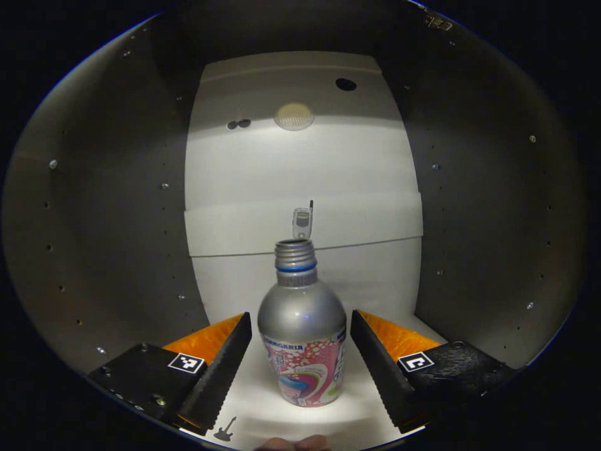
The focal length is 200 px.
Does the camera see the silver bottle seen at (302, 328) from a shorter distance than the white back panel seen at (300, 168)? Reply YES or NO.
YES
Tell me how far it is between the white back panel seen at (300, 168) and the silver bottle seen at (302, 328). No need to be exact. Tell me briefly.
My estimate is 21 centimeters.
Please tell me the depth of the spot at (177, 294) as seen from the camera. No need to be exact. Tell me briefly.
The spot at (177, 294) sits about 20 centimeters away.
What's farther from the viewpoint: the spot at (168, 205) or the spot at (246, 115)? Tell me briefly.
I think the spot at (246, 115).
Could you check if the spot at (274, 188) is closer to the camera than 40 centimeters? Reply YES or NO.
YES
